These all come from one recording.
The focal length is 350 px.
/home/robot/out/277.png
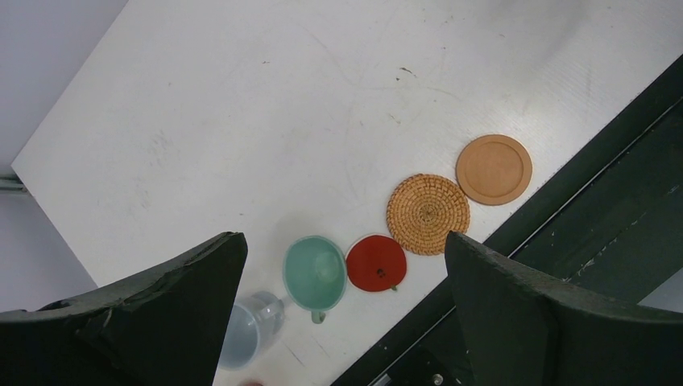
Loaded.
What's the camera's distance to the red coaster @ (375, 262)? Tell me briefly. 48.3 cm or so.
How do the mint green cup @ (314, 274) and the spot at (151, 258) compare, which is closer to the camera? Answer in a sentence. The mint green cup @ (314, 274) sits closer.
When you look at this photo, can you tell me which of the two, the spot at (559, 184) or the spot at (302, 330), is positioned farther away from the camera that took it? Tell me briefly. Farther: the spot at (302, 330)
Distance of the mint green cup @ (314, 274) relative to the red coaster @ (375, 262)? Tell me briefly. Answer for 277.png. approx 8.8 cm
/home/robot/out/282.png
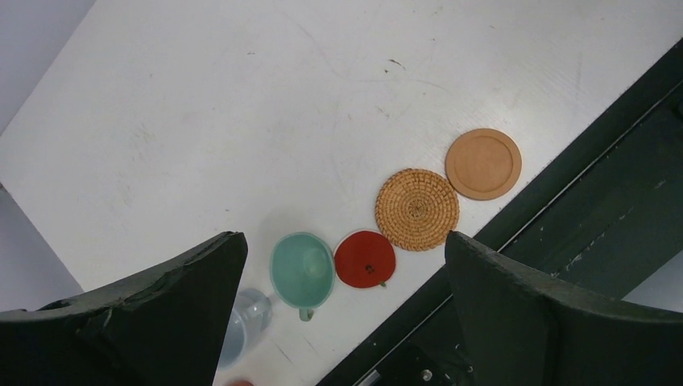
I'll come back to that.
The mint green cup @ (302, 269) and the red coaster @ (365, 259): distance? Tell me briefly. Around 8.9 cm, point to point.
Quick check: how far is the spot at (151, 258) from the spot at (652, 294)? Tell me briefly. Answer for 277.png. Estimated: 70.8 cm.
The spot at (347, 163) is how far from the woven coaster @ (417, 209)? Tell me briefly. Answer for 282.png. ~11.4 cm
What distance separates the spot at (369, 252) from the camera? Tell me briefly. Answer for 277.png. Depth: 48.5 cm.
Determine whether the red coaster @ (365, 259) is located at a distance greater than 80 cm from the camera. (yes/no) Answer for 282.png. No
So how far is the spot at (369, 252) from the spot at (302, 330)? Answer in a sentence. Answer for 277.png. It comes to 15.5 cm.
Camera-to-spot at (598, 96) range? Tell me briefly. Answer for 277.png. Looks like 41.8 cm.
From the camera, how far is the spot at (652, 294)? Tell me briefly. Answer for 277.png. Roughly 40.0 cm from the viewpoint.
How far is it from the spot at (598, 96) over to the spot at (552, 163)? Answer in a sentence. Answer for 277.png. It's about 9.5 cm.
